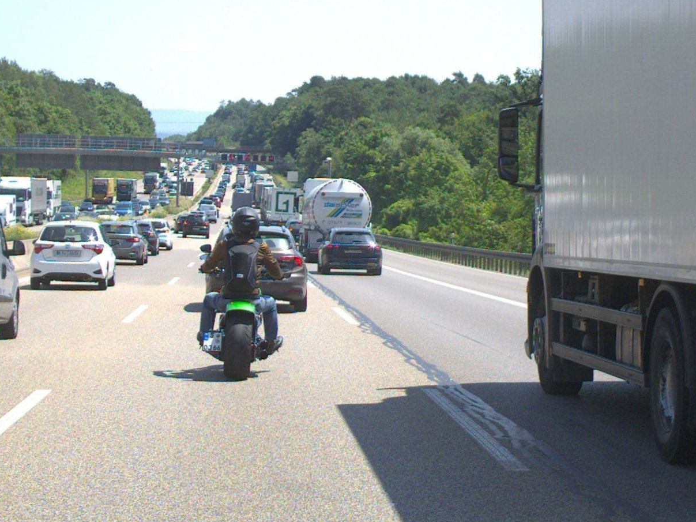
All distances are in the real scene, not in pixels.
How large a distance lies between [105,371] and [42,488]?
8.64 meters

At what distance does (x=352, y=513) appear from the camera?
10.5m

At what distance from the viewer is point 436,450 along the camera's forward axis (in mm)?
13454

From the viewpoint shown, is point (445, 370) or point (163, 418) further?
point (445, 370)

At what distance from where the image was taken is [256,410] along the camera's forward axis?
52.9 feet

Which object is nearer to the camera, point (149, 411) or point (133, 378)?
point (149, 411)

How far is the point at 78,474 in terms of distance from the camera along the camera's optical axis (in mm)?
12050

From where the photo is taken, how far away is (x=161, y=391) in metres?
17.8

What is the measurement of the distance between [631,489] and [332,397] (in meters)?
6.03

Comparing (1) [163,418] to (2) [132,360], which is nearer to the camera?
(1) [163,418]

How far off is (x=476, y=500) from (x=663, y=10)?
11.8ft

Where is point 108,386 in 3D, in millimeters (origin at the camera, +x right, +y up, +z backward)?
(-2235, -1162, -18362)

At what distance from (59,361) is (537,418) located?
7.46 meters

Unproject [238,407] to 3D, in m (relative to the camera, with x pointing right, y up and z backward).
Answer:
(-0.92, -1.22, -16.54)

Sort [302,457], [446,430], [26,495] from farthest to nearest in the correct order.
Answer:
[446,430]
[302,457]
[26,495]

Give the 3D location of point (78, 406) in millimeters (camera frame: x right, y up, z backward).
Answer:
(-2246, -1205, -16397)

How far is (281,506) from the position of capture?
1074cm

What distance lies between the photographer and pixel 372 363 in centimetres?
2180

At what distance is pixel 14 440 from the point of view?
13744mm

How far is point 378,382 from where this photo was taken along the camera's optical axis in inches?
755

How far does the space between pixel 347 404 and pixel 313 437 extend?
8.72ft

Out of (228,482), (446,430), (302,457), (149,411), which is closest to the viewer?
(228,482)

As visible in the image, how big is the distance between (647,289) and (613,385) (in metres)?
1.86
